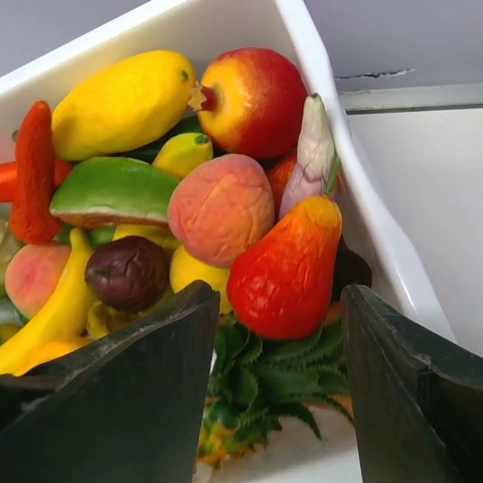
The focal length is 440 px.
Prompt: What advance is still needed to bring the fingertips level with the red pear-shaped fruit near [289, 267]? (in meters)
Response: 0.045 m

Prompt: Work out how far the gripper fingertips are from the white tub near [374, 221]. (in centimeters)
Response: 8.2 cm

